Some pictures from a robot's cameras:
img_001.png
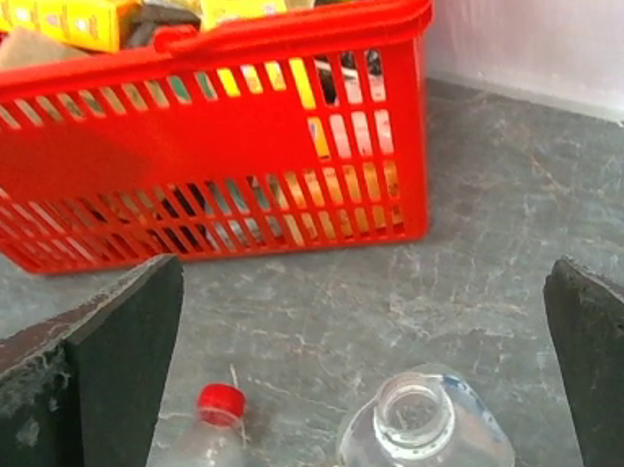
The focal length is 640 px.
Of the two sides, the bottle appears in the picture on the right.
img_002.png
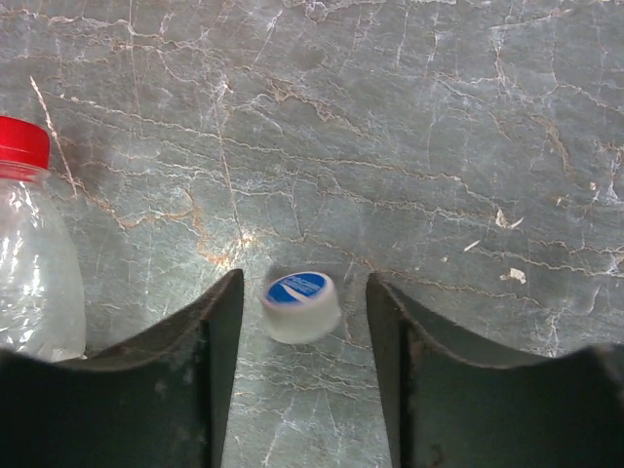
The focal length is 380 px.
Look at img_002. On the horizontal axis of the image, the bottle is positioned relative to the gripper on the left.
